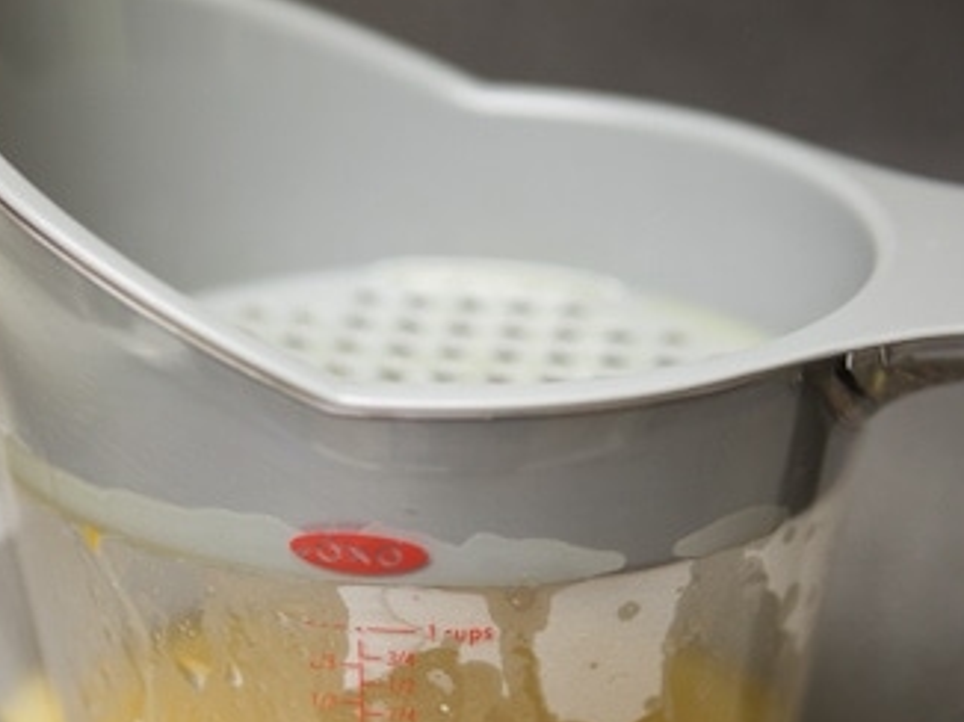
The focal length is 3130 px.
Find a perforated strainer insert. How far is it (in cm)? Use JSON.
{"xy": [474, 324], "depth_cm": 56.9}
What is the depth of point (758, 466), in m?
0.48
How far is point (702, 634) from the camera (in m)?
0.49
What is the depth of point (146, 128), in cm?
55.5
